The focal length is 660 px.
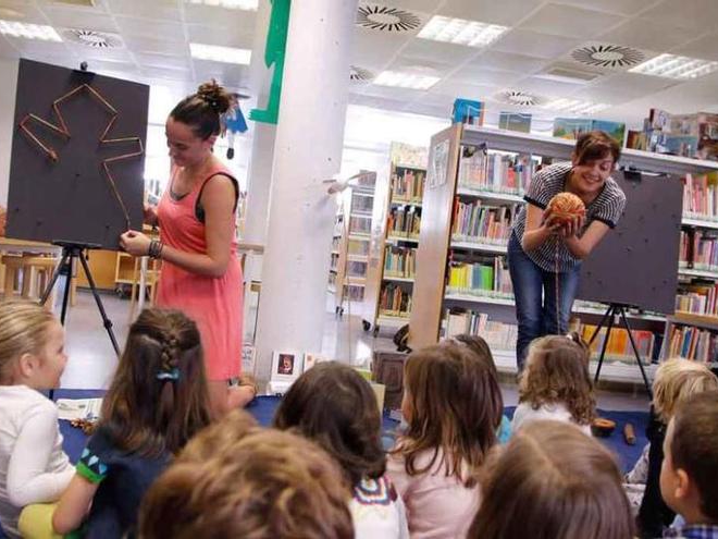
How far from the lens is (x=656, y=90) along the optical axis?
7.75 meters

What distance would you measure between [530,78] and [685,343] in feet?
12.9

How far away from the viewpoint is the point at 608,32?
19.7 feet

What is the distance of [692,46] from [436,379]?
5.94 meters

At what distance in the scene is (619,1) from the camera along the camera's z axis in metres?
5.34

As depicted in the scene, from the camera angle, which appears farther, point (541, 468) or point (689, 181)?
point (689, 181)

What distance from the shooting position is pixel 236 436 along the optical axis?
616mm

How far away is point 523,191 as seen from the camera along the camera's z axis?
4.81m

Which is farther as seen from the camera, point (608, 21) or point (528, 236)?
point (608, 21)

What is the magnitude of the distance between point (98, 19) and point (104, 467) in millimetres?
6517

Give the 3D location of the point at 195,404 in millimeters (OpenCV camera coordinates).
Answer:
(-342, 281, 1375)

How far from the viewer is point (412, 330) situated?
4.94 metres

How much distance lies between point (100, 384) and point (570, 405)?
2.49m

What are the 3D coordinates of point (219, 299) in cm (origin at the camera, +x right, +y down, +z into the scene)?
(-41, 9, 195)

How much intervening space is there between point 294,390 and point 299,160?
2418mm

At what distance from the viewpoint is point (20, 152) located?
93.1 inches

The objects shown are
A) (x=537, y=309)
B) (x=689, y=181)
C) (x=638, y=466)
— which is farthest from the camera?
(x=689, y=181)

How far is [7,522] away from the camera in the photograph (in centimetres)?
163

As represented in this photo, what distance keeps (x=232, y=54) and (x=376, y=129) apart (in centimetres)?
435

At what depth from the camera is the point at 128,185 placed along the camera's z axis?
2463mm

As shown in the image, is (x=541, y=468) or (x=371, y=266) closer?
(x=541, y=468)

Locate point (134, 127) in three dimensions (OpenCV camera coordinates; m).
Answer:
(-0.85, -0.53, 2.48)

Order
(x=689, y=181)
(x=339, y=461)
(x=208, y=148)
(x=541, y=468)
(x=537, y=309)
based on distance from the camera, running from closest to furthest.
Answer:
(x=541, y=468)
(x=339, y=461)
(x=208, y=148)
(x=537, y=309)
(x=689, y=181)
